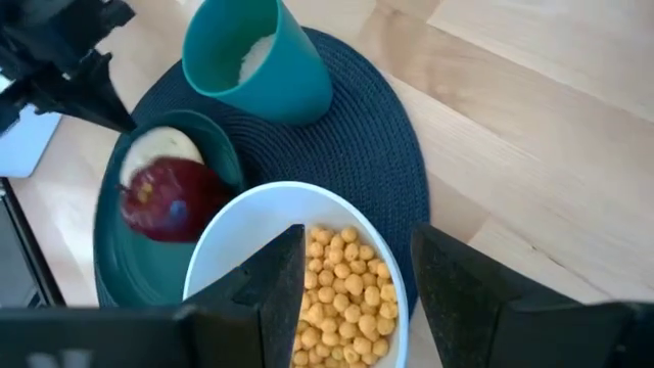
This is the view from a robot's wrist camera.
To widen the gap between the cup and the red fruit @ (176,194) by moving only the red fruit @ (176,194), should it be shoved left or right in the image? Left
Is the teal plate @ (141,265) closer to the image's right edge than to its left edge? No
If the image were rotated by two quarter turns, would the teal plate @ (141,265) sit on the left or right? Right
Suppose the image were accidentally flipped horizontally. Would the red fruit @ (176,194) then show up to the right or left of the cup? Right
